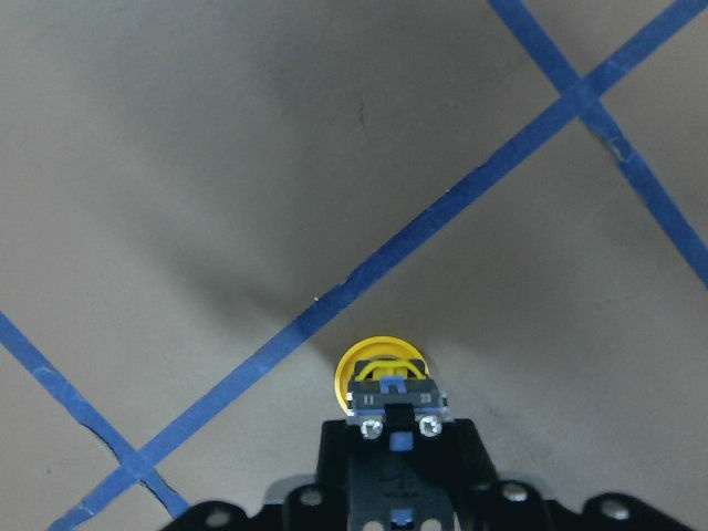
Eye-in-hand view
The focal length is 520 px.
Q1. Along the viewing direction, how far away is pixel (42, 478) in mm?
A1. 225 millimetres

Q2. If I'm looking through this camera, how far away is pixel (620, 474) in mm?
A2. 222 millimetres

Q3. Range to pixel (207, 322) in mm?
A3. 211 millimetres

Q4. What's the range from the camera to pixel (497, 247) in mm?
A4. 204 millimetres

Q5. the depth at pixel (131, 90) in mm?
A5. 194 millimetres

